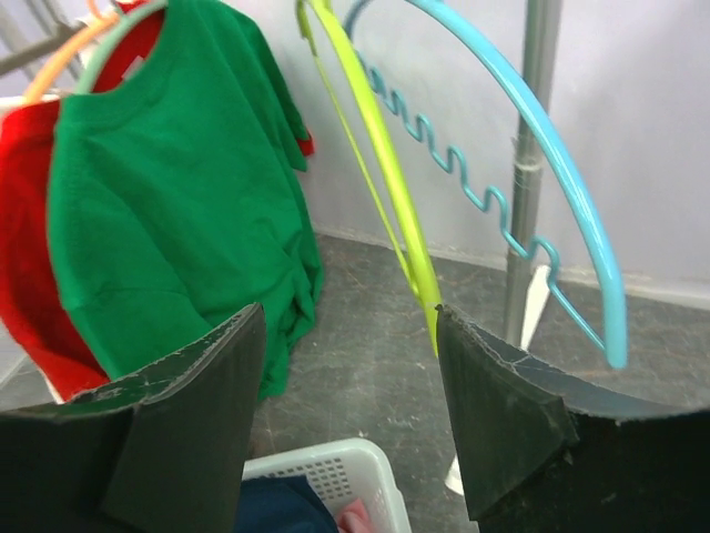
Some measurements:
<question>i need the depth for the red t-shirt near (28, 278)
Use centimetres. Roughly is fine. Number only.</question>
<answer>33</answer>
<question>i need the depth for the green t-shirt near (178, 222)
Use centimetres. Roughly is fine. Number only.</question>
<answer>40</answer>
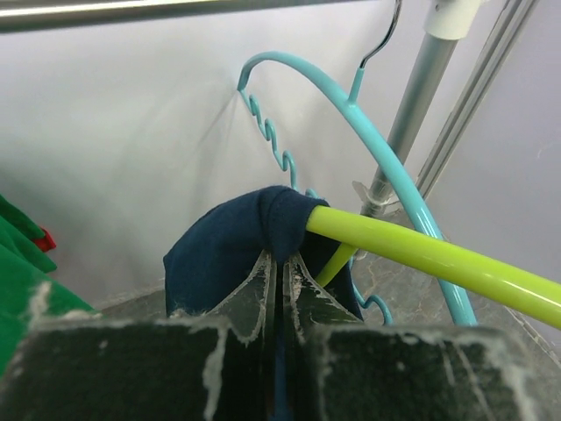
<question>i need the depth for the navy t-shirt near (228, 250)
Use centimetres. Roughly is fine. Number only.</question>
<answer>15</answer>
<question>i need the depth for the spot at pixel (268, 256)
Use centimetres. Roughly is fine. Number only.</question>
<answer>13</answer>
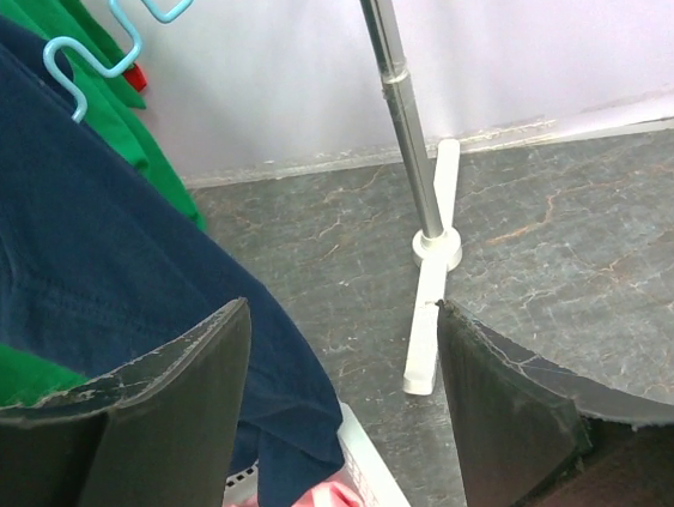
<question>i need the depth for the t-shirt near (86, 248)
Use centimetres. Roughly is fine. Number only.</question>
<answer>23</answer>
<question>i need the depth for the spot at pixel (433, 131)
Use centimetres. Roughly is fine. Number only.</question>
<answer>66</answer>
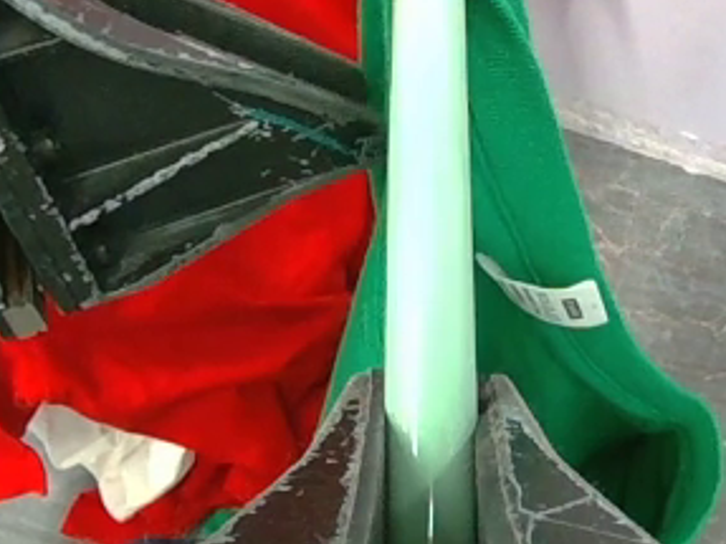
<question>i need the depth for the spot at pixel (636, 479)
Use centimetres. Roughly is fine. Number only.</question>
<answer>30</answer>
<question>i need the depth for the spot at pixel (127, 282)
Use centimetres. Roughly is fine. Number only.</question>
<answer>23</answer>
